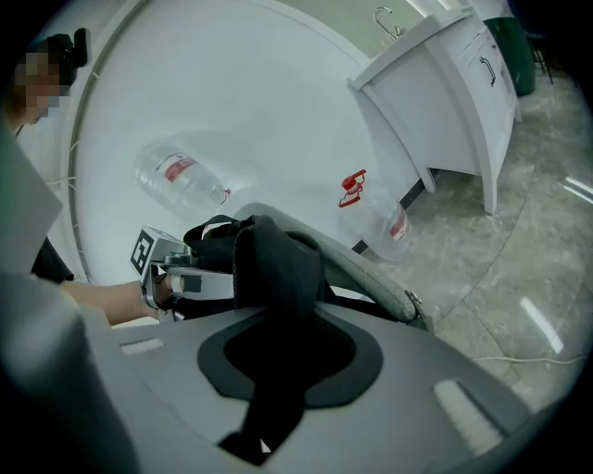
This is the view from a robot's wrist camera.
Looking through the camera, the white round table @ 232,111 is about 53cm away.
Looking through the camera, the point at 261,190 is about 73cm away.
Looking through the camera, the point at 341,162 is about 69cm away.
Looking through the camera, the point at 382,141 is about 64cm away.
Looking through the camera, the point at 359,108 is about 56cm away.
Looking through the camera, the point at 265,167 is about 67cm away.
